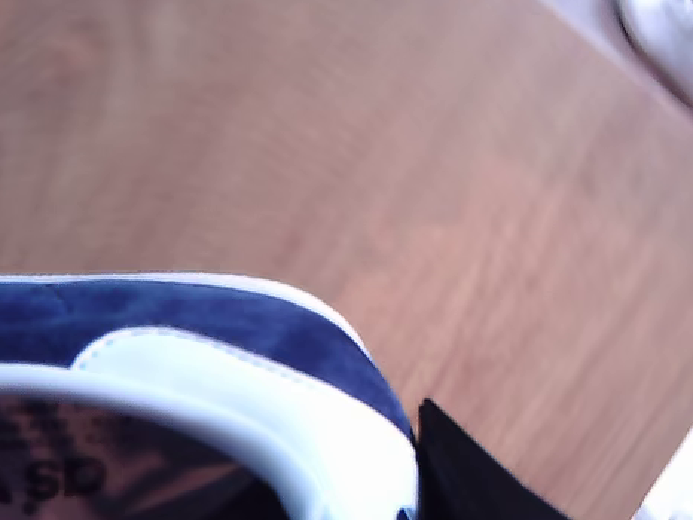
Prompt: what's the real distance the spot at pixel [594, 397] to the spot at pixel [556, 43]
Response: 14.4 cm

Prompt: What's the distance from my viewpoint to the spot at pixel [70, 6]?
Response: 26.1 cm

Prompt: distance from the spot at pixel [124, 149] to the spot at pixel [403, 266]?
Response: 11.6 cm

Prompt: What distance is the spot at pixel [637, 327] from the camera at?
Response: 27.3 cm

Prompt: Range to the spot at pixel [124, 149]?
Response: 26.2 cm

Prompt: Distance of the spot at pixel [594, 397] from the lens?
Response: 27.2 cm

